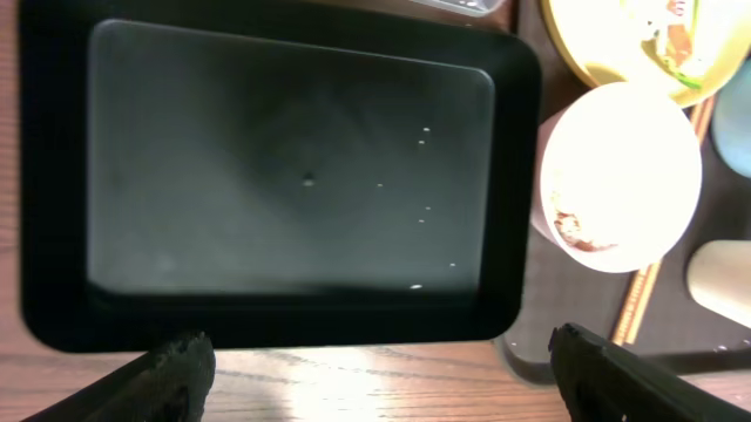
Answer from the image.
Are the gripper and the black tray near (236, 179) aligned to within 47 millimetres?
No.

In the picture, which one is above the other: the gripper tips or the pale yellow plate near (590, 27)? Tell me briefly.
In the picture, the pale yellow plate near (590, 27) is above the gripper tips.

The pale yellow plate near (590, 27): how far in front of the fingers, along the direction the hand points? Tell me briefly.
Looks like 233 millimetres.

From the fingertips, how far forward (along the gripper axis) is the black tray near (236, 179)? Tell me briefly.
146 millimetres along the approach axis.

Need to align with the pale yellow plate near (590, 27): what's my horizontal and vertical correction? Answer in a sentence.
The offset is 154 millimetres right and 72 millimetres up.

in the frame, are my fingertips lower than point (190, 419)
No.

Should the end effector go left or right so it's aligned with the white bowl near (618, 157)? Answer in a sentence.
The answer is right.

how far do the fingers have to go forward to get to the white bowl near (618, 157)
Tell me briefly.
About 192 millimetres.

